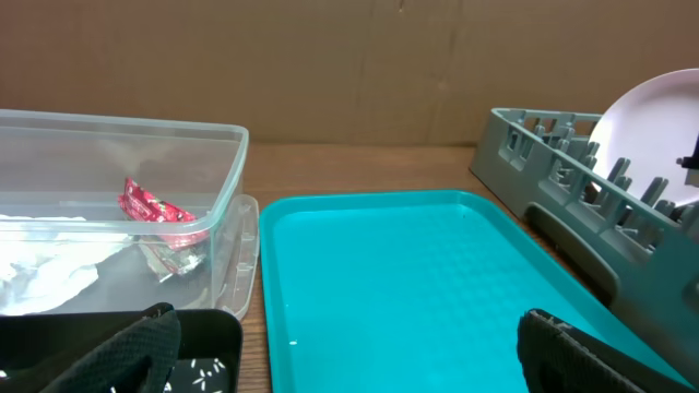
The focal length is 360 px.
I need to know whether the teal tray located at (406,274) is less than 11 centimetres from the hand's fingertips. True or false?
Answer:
False
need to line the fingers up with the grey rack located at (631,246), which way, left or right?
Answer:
Right
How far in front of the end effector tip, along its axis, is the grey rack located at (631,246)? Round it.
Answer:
8 inches
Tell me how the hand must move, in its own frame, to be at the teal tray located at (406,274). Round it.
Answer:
2 inches right, then 6 inches down, then 8 inches forward
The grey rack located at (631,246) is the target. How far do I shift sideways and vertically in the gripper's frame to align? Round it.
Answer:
11 inches right, then 5 inches down
